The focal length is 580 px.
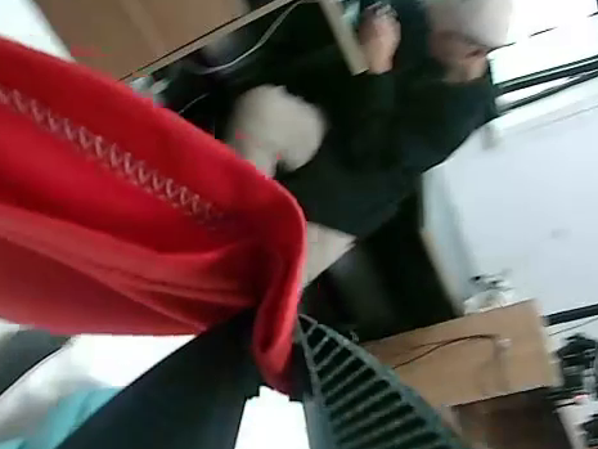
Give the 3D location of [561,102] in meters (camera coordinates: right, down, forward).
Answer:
(1.029, -0.479, 2.280)

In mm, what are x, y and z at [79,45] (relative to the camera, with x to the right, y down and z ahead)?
(-448, -364, 1207)

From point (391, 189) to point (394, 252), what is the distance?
1.311 ft

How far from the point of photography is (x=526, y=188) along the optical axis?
2.431m

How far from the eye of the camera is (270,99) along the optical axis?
1.511 metres

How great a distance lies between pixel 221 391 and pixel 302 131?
1.444 metres

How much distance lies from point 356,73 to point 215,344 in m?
1.549

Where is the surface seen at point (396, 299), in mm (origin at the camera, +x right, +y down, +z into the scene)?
(345, 264, 2032)

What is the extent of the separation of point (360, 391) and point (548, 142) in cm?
248.5

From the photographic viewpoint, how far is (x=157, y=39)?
1187mm

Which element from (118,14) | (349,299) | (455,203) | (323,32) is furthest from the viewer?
(455,203)

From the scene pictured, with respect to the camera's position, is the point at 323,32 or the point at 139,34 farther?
the point at 323,32

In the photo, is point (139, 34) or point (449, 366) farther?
point (449, 366)

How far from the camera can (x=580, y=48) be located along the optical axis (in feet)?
7.238

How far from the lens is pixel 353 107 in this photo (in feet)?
5.165

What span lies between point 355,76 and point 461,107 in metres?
0.296

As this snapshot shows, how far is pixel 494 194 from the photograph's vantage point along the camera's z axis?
2.461 m

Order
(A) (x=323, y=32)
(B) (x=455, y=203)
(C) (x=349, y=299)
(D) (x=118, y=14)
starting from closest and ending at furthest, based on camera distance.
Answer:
1. (D) (x=118, y=14)
2. (A) (x=323, y=32)
3. (C) (x=349, y=299)
4. (B) (x=455, y=203)

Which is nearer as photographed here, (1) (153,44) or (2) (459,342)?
(1) (153,44)

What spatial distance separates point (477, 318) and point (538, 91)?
3.359ft

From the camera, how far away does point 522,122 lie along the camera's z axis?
2333mm

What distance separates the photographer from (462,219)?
2.522 m

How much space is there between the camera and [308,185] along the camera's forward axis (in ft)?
5.151
